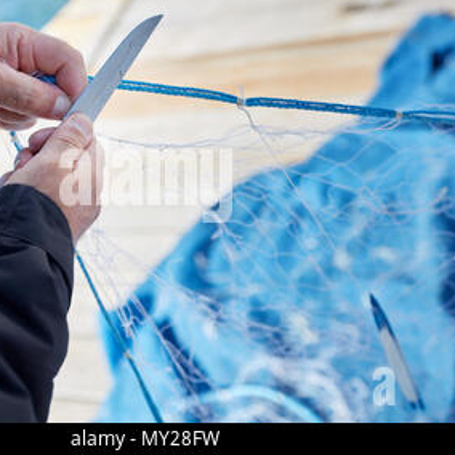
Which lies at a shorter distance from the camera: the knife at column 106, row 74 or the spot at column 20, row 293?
spot at column 20, row 293

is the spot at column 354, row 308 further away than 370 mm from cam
yes

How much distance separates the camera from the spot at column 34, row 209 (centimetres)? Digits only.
56.0

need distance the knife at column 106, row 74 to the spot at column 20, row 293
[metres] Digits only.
0.225

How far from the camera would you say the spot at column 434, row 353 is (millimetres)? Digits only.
870

